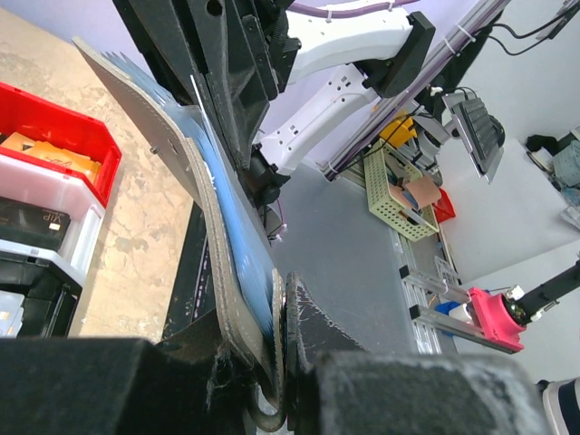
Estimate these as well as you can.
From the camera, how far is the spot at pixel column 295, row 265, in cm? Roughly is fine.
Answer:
Around 69 centimeters
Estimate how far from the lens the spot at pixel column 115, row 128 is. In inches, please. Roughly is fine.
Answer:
Around 25 inches
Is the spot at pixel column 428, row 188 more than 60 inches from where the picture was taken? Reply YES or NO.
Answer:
NO
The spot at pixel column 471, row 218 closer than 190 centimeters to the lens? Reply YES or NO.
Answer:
NO
